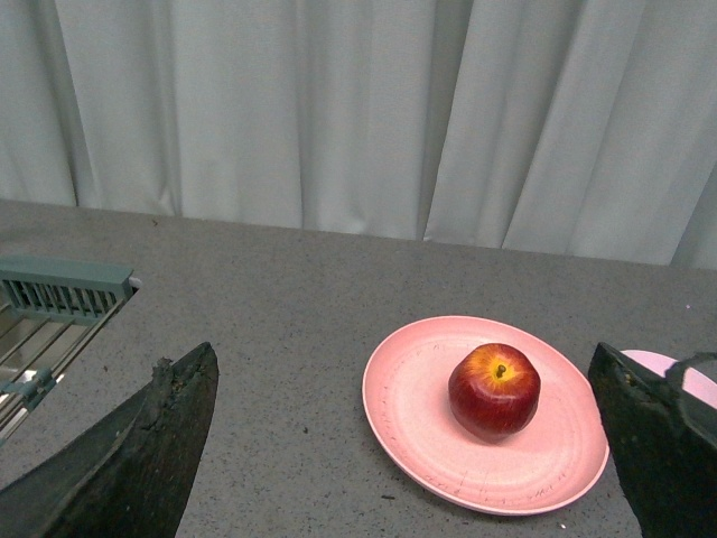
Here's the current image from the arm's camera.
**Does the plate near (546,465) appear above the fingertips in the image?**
No.

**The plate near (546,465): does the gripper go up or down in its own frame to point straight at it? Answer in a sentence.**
It's down in the gripper's frame.

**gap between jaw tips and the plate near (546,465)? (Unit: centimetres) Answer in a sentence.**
That's about 36.3 centimetres.

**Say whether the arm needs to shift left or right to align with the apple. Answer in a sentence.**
For the apple, it's right.

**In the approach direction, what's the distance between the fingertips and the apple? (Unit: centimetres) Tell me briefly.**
Still 20.2 centimetres.

